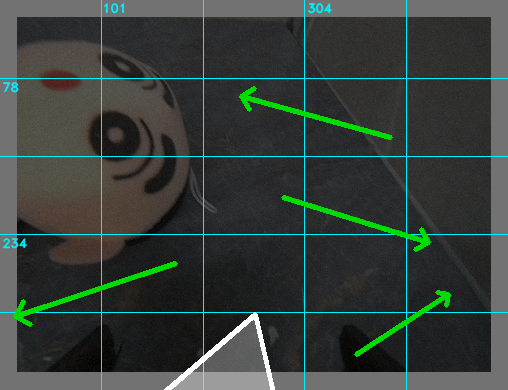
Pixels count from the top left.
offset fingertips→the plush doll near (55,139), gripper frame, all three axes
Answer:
The three-part move needed to put the fingertips on the plush doll near (55,139) is 7.4 centimetres left, 6.7 centimetres up and 3.4 centimetres forward.
